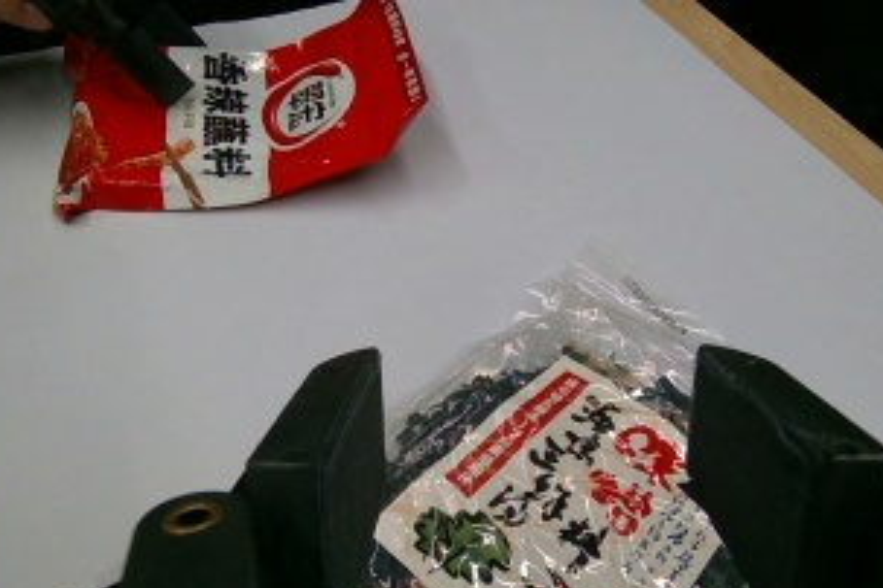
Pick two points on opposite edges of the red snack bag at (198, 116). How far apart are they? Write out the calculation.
Physical size ≈ 20.2 cm
Endpoints: (70, 133), (422, 87)
Size in pixels = √((422 - 70)² + (133 - 87)²) = 355 px
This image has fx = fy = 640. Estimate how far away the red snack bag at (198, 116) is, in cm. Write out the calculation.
Distance = focal length · physical size / size in pixels = 640 · 20.2 / 355 = 36.4 cm
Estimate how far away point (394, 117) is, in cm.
37.6
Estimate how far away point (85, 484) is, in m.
0.262
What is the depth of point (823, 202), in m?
0.392
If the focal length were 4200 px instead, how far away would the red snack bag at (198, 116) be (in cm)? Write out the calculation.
Distance = focal length · physical size / size in pixels = 4200 · 20.2 / 355 = 239.0 cm
